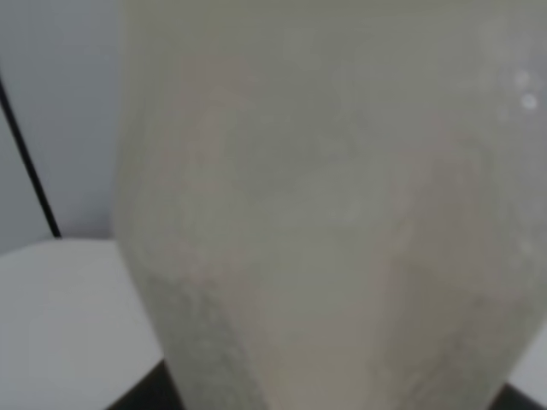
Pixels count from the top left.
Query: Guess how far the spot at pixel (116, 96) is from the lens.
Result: About 0.262 m from the camera.
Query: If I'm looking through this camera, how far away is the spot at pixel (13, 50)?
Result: Somewhere near 0.231 m.
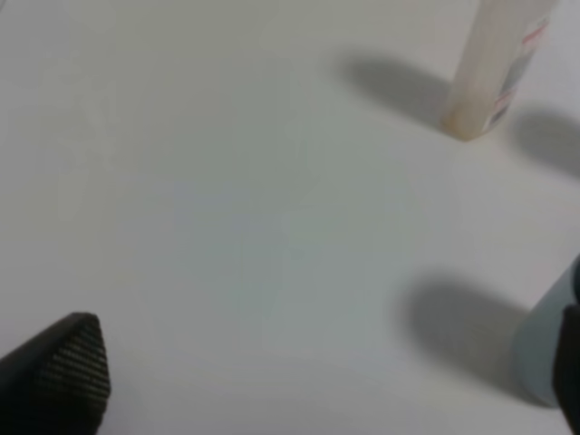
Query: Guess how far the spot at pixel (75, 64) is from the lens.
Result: About 0.473 m from the camera.
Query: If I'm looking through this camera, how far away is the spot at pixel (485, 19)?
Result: Somewhere near 0.384 m.
